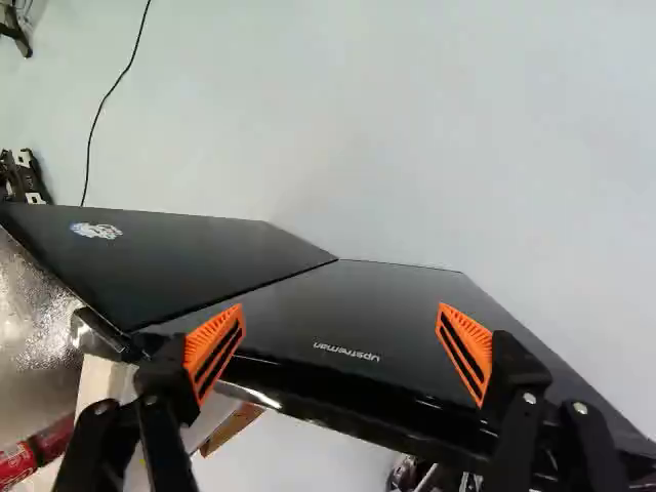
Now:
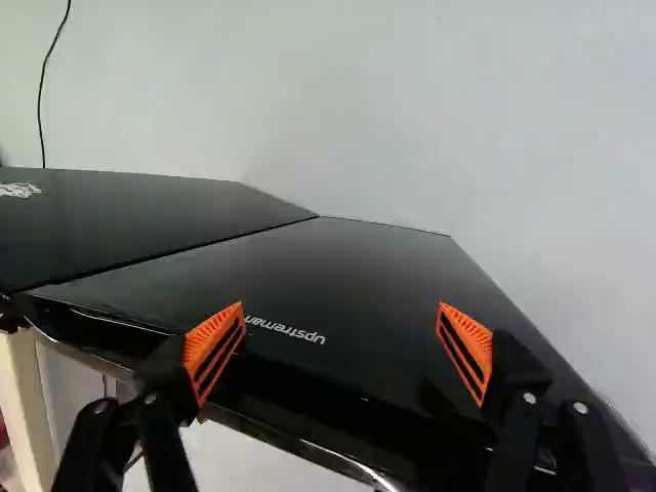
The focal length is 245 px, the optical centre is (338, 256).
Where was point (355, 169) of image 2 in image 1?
[374, 220]
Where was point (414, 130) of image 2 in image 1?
[429, 191]
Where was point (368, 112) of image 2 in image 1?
[389, 172]
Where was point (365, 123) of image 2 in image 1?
[386, 181]
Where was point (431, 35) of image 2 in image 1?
[447, 115]
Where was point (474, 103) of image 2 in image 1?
[483, 173]
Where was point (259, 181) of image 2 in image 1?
[285, 222]
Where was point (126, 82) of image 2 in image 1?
[176, 127]
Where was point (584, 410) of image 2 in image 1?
on the gripper
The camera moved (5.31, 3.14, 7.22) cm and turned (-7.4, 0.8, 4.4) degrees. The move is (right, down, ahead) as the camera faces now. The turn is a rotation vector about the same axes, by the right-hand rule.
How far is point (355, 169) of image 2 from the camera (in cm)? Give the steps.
Match in image 1: (374, 220)
Lens distortion: small
With the camera's turn undone = (374, 220) rotated by (7.4, -0.8, -4.4) degrees = (367, 184)
Shift in y = 184 - 169 = 15 px
Pixels from centre = 184 - 256 = -72 px
Depth = (focal length * move down - pixels from centre * move ahead) / shift = (245 * 3.14 - (-72) * 7.22) / 15 = (769.3 - (-519.84)) / 15 = 1289.14 / 15 = 85.9 cm
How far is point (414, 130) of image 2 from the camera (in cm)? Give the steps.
Match in image 1: (429, 191)
Lens distortion: small
With the camera's turn undone = (429, 191) rotated by (7.4, -0.8, -4.4) degrees = (423, 149)
Shift in y = 149 - 130 = 19 px
Pixels from centre = 149 - 256 = -107 px
Depth = (focal length * move down - pixels from centre * move ahead) / shift = (245 * 3.14 - (-107) * 7.22) / 19 = (769.3 - (-772.54)) / 19 = 1541.84 / 19 = 81.1 cm
